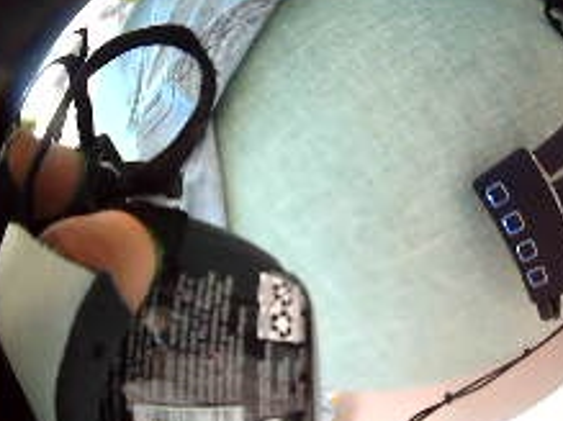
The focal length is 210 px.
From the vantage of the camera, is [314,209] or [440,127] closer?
[440,127]

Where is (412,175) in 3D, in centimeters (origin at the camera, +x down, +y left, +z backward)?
(-2.4, -7.9, -11.2)

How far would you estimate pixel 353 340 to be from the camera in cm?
17.2

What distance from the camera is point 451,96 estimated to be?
8.5cm

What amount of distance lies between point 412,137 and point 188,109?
0.532ft

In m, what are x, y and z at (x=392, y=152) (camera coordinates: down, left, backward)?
(-0.038, -0.066, -0.115)

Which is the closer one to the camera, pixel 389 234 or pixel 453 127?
pixel 453 127

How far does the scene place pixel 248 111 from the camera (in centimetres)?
15.3

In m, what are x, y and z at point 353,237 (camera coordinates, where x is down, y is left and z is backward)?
(0.019, -0.051, -0.143)

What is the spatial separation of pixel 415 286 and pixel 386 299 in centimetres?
2.6

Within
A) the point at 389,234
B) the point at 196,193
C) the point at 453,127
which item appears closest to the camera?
the point at 453,127

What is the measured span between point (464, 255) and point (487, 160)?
0.07m

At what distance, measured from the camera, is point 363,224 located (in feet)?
0.45

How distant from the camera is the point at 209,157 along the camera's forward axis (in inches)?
6.73

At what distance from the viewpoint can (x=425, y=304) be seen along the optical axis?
12.8cm

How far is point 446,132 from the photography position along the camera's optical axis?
9.4 cm

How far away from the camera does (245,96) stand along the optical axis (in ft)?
0.49

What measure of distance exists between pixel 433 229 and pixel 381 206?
0.04m

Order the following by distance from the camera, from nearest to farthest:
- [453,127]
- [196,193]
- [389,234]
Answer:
[453,127]
[389,234]
[196,193]

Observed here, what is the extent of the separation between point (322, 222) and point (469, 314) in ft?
0.49

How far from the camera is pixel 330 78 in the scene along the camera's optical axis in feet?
0.39

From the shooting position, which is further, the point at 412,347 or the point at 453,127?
the point at 412,347

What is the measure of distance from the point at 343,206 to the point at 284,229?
0.05 meters
